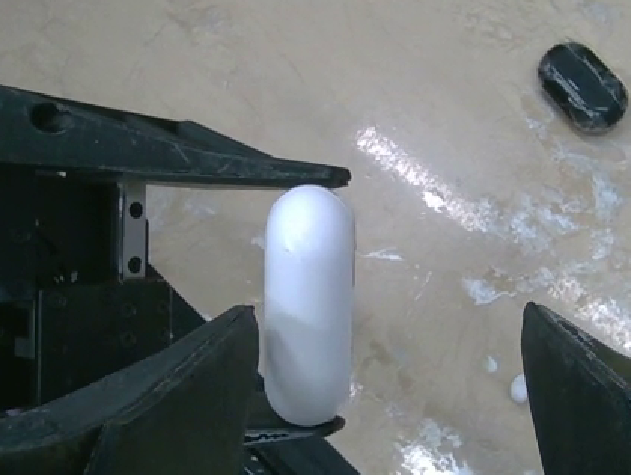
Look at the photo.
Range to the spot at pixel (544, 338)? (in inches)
4.7 inches.
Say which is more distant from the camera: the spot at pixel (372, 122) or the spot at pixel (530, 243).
The spot at pixel (372, 122).
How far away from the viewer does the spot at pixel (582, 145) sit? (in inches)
14.7 inches.
